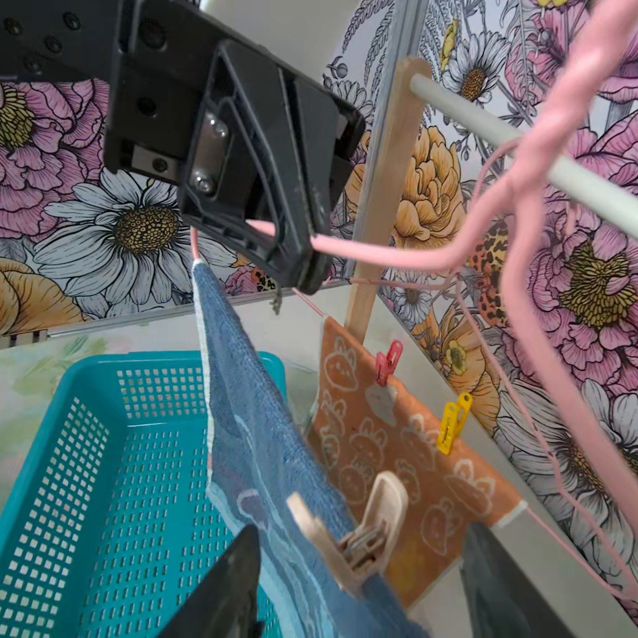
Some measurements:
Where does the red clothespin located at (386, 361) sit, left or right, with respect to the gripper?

right

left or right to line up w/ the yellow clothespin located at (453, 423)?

right

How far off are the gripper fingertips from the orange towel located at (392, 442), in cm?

31.5 cm

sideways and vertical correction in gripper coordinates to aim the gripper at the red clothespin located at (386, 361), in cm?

2.0 cm right; 8.5 cm down

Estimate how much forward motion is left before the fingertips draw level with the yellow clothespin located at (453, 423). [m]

0.180 m

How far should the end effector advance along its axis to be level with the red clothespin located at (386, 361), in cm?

22.8 cm

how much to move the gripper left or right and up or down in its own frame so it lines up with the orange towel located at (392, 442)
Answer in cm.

3.0 cm right; 19.3 cm down

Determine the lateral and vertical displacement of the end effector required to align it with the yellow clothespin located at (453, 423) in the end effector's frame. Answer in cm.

7.6 cm right; 11.4 cm down

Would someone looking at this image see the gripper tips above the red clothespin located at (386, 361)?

no

